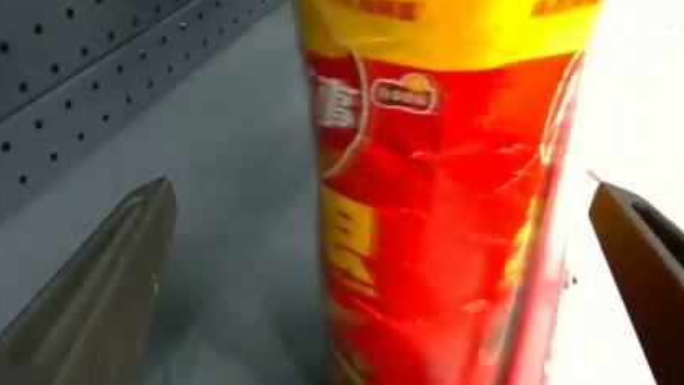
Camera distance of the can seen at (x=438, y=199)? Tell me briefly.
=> Maybe 123 mm.
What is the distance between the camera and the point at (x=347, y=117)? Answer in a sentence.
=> Its depth is about 119 mm.
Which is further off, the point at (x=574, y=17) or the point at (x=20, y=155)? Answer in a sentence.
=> I'd go with the point at (x=20, y=155).
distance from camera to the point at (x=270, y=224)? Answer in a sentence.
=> It's roughly 308 mm from the lens.
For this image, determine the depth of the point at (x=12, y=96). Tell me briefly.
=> About 314 mm from the camera.
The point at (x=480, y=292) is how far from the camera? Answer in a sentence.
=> I'd say 144 mm.
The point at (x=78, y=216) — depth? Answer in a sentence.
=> It's 324 mm away.
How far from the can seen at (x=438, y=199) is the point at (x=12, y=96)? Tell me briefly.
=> Around 291 mm.
